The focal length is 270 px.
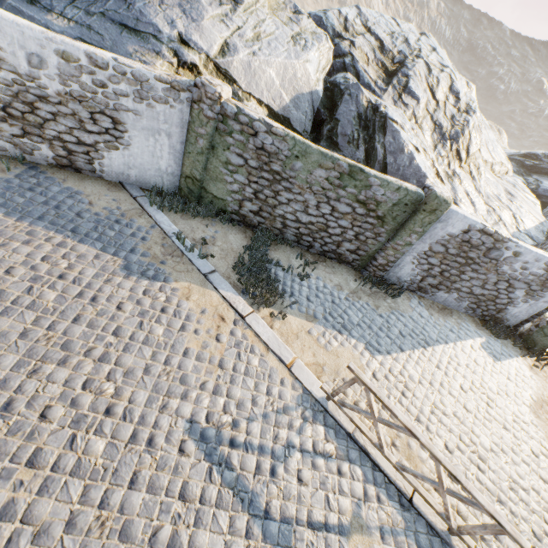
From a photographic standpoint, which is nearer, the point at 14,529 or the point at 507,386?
the point at 14,529

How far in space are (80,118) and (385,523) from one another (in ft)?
33.9

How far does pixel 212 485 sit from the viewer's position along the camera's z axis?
4066mm

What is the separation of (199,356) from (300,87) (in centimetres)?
863

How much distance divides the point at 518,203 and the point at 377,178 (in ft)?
40.9

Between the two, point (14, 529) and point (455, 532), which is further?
point (455, 532)

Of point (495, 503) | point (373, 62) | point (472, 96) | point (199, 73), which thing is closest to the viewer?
point (495, 503)

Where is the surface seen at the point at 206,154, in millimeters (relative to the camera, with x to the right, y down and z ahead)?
(-1749, -3108, 7129)

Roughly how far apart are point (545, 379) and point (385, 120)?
10059mm

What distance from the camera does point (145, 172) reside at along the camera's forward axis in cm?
762

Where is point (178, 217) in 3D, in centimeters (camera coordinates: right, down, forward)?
(-269, -160, 771)

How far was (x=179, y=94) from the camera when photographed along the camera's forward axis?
634 centimetres

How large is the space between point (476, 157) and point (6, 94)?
18244 millimetres

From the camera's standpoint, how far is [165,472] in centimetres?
397

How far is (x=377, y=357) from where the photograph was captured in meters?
6.95

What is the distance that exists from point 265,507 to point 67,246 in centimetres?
615

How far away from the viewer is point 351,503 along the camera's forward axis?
180 inches

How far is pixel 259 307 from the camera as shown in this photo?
659cm

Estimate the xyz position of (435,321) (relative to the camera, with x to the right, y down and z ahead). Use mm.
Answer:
(5260, 1549, 8930)

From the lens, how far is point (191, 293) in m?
6.18

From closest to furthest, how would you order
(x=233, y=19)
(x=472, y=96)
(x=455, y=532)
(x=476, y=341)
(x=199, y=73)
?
(x=455, y=532), (x=199, y=73), (x=233, y=19), (x=476, y=341), (x=472, y=96)

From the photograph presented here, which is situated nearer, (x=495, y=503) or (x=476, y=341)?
(x=495, y=503)

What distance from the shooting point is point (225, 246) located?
763 centimetres
